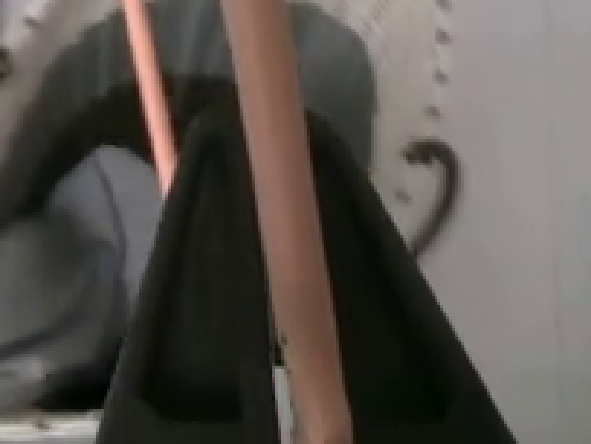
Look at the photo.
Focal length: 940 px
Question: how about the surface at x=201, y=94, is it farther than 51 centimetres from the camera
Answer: yes

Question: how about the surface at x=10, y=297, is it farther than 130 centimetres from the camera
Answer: no

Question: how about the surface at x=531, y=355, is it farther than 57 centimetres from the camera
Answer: yes

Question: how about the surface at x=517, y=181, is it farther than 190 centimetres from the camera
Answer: no

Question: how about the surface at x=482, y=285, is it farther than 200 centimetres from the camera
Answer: no

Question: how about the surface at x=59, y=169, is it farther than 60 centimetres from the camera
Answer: yes

